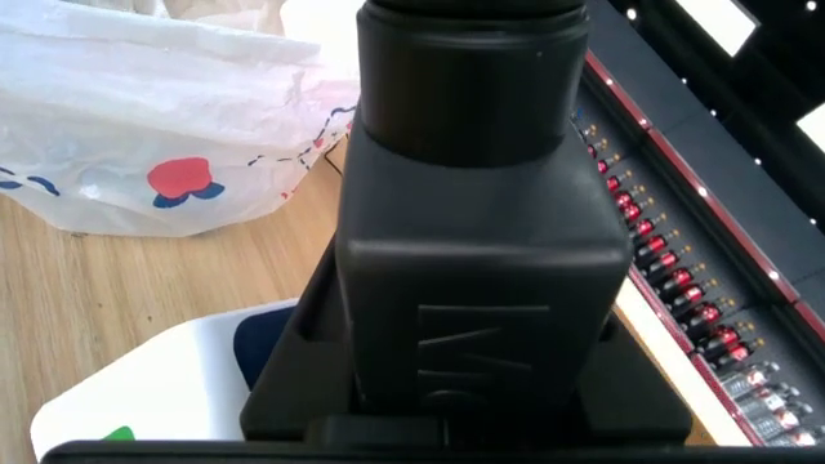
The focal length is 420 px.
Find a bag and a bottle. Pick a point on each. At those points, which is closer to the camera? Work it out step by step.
Bag: pixel (173, 116), depth ≈ 12.6 cm
Bottle: pixel (740, 382), depth ≈ 186.7 cm
Comparison: 12.6 < 186.7
Answer: bag
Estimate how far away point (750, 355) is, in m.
1.88
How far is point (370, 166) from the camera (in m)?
0.06
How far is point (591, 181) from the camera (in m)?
0.06
